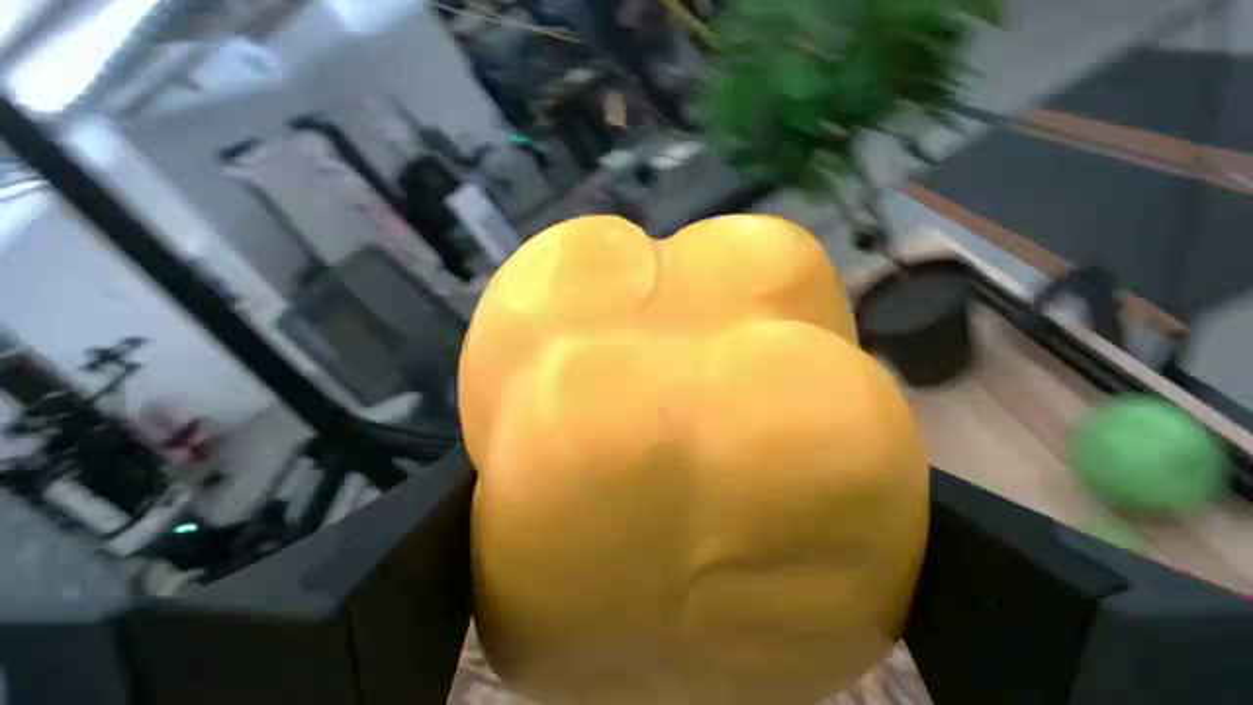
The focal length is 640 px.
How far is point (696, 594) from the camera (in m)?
0.073
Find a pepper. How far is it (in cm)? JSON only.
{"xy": [690, 480], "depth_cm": 7.1}
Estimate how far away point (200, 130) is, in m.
4.174
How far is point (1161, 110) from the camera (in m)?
2.177
